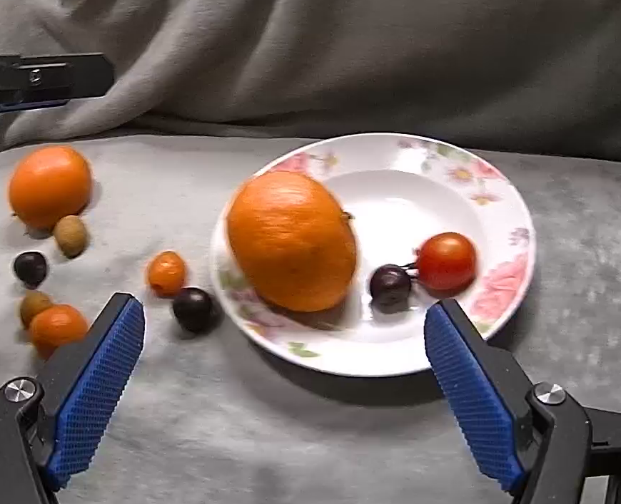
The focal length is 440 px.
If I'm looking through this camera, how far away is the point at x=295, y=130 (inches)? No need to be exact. It's roughly 14 inches from the lens.
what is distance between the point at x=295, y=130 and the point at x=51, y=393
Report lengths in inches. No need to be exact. About 13 inches.
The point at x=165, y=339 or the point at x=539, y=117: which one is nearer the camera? The point at x=165, y=339 is closer.
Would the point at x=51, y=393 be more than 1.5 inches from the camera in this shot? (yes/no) Yes
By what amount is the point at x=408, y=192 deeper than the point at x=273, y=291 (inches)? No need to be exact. About 3 inches.
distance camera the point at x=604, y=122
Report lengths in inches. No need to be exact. 11 inches from the camera.
